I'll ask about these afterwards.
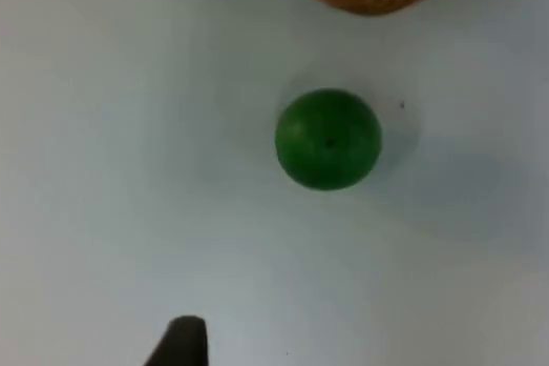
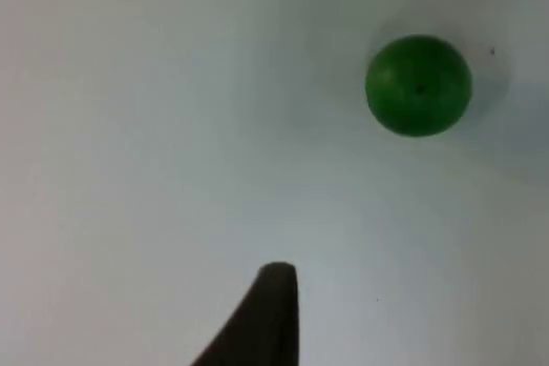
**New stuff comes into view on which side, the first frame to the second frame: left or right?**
left

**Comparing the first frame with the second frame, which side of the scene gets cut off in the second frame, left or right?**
right

